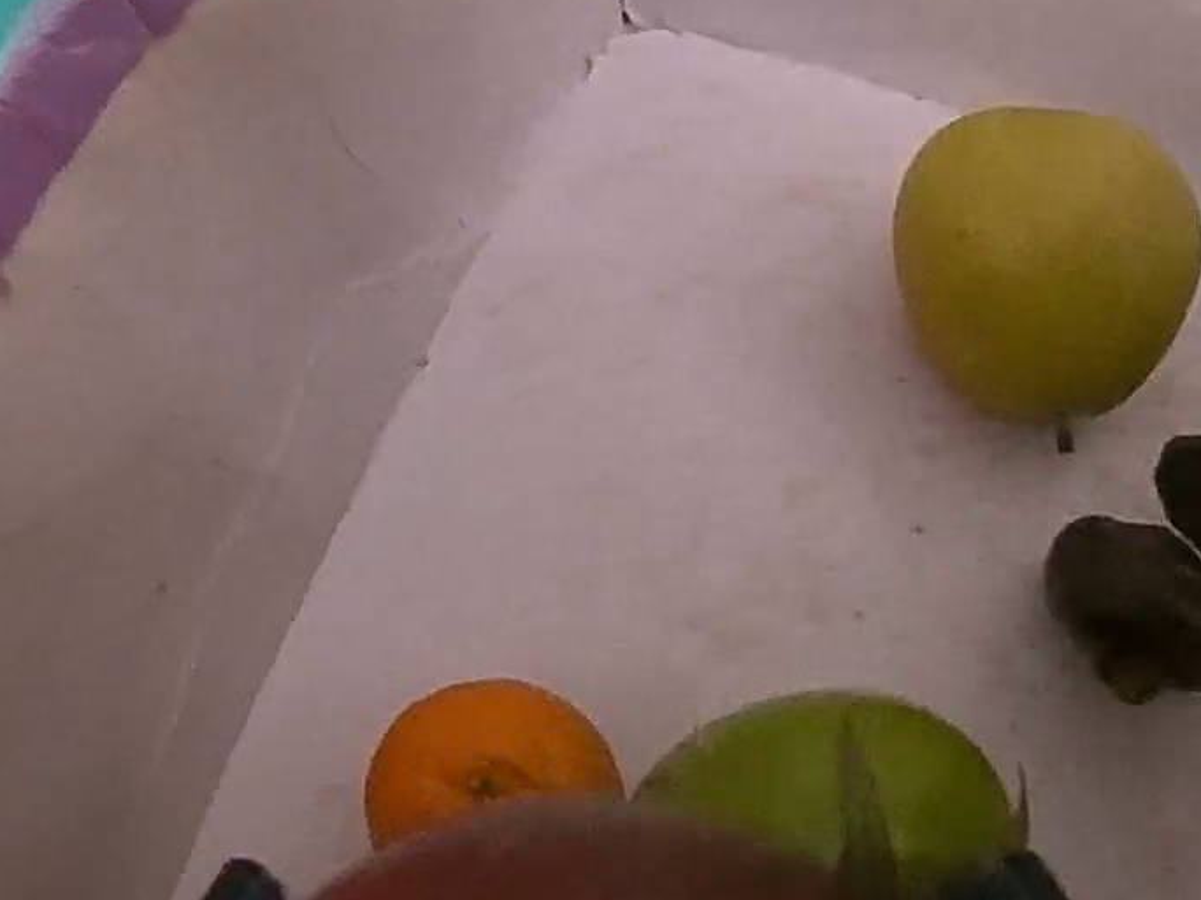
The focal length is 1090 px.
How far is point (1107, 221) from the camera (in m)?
0.17
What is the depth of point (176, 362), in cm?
13.9
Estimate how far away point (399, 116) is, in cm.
17.4
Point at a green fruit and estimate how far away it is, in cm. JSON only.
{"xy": [1045, 230], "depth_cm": 17.5}
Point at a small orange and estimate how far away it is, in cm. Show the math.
Location: (480, 744)
Endpoints: (368, 777), (594, 728)
Apparent span = √((594 - 368)² + (777 - 728)²) = 231 px
Real span ≈ 3.4 cm
Distance from the camera = focal length · real span / apparent span = 1090 · 3.4 / 231 = 16.0 cm
